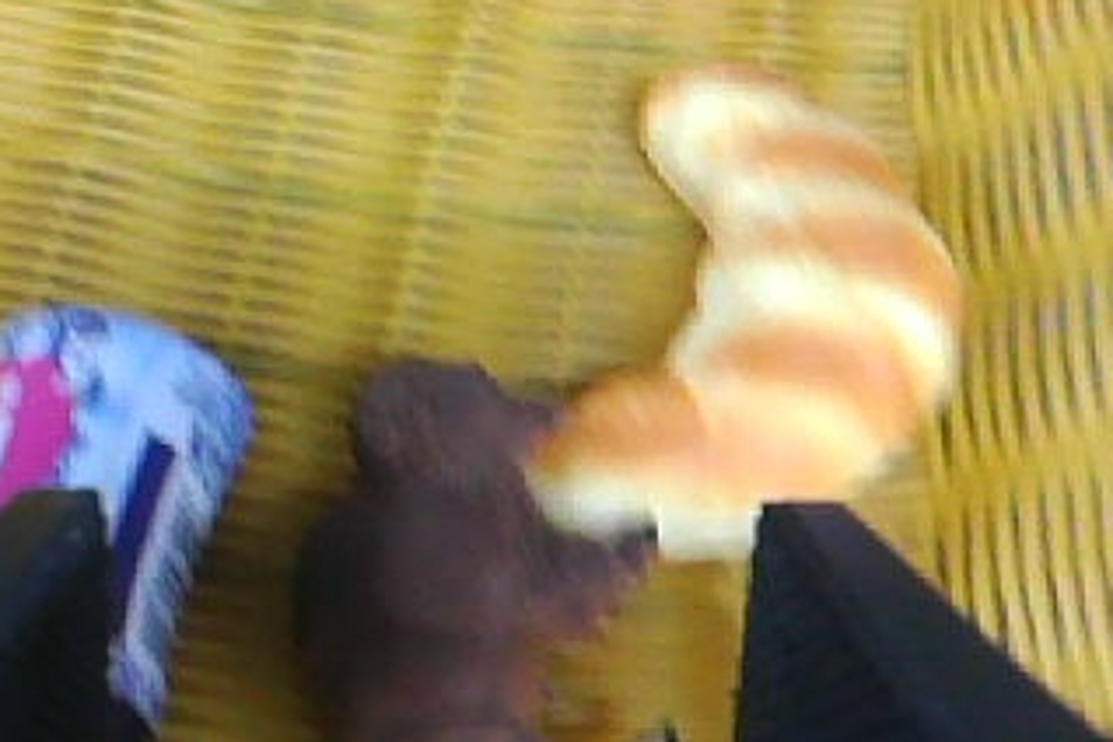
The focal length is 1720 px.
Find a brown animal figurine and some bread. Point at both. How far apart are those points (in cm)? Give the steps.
Brown animal figurine: pixel (435, 589), depth ≈ 28.3 cm
Bread: pixel (810, 362), depth ≈ 30.4 cm
Difference across the image ≈ 7.5 cm
Depth difference = 30.4 − 28.3 = 2.1 cm
Straight-line distance = √(difference across the image² + depth difference²) = √(7.5² + 2.1²) = 7.8 cm
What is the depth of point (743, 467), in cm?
30.0
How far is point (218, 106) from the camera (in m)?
0.370
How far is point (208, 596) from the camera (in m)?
0.309
